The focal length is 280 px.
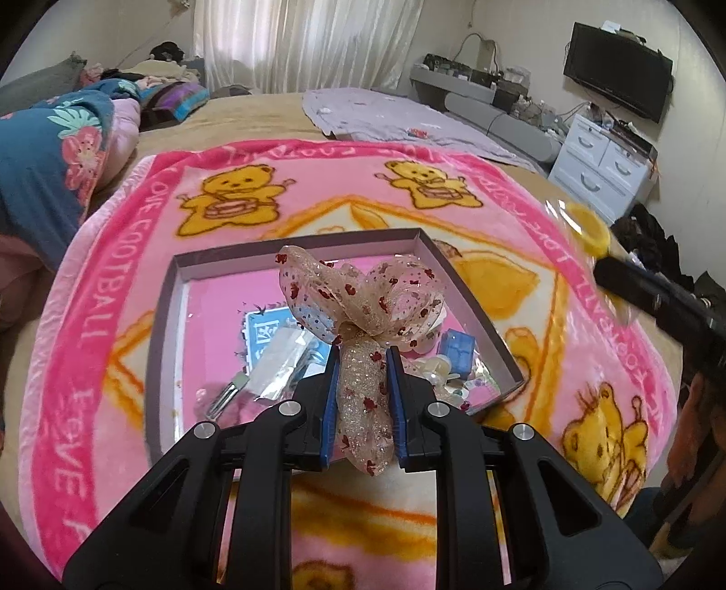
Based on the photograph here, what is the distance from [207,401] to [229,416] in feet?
0.064

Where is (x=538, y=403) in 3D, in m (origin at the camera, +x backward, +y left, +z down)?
(-0.231, -0.183, 0.119)

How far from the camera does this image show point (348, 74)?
2.072m

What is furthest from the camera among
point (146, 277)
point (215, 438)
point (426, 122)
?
point (426, 122)

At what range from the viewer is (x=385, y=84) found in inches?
88.20

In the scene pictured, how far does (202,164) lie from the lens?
46.3 centimetres

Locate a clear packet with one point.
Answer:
(277, 363)

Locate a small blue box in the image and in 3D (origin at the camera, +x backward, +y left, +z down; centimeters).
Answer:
(457, 348), at (-23.8, -8.6, 5.3)

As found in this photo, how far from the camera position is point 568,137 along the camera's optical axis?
1113 millimetres

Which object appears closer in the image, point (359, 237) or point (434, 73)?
point (359, 237)

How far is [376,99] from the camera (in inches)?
48.86

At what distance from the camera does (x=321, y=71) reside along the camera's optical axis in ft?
6.402

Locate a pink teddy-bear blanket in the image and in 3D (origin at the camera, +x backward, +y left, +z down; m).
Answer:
[135,253], at (-0.296, 0.319, -0.050)

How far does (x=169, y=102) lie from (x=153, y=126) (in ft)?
0.377

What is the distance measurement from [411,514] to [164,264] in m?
0.378

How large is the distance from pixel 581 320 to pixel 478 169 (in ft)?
1.589

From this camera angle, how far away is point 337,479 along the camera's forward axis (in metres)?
0.171

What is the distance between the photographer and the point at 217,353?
22.8cm

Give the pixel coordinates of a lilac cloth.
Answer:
(386, 113)

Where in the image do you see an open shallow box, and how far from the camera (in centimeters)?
[179,290], 26.1 centimeters

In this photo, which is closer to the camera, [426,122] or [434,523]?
[434,523]

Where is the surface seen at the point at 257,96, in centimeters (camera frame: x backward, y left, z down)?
(-112.4, 54.3, -100.1)
